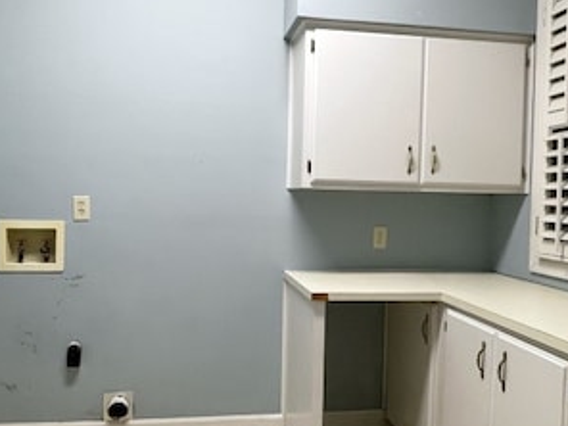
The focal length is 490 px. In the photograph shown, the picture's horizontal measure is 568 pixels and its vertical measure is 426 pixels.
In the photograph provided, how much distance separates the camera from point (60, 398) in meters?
2.37

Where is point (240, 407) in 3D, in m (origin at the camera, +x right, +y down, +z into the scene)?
(-0.23, 1.01, 2.54)

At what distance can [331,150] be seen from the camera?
2279mm

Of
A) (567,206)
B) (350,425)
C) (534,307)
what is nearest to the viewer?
(534,307)

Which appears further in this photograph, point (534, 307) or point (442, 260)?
point (442, 260)

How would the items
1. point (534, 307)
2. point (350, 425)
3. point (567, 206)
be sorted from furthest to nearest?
point (350, 425) > point (567, 206) > point (534, 307)

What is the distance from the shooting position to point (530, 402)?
4.96ft

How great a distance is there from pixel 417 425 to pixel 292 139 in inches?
58.1

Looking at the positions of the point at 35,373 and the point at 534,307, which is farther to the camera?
the point at 35,373

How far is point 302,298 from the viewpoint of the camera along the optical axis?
7.30 ft

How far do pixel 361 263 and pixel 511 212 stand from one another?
81 centimetres

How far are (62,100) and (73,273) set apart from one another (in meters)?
0.84

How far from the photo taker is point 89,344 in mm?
2389

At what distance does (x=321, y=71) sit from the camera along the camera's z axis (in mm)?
2264

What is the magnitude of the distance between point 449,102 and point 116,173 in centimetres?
166

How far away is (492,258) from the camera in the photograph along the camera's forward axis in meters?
2.76

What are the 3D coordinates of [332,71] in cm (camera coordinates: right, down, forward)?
(22, -65, 227)

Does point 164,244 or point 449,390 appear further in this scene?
point 164,244

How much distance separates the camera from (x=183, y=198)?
2.46 m

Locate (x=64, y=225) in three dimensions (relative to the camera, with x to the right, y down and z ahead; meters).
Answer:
(-1.08, 0.06, 2.35)

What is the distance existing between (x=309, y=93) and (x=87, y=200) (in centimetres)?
119

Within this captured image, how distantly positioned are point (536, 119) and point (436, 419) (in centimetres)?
148

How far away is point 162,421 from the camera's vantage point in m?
2.45
